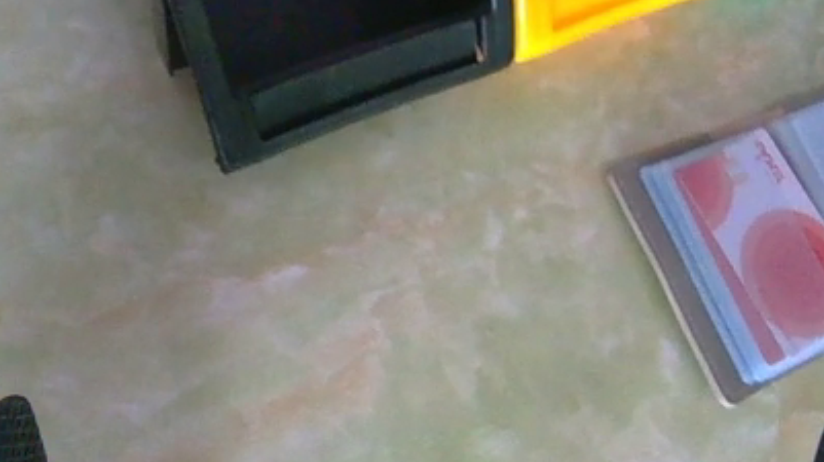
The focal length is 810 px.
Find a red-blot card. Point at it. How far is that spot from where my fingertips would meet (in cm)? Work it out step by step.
Where the fingertips would meet: pixel (430, 391), depth ≈ 9.5 cm
Red-blot card: pixel (765, 243), depth ≈ 33.3 cm
Ahead = object depth − fingertip depth = 33.3 − 9.5 = 23.8 cm
Right of the fingertips ≈ 14.1 cm
Down from the fingertips ≈ 1.3 cm
Distance = √(ahead² + right² + down²) = √(23.8² + 14.1² + 1.3²) = 27.7 cm
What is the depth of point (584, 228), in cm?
32.9
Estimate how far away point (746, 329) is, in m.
0.317
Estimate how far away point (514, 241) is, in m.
0.320
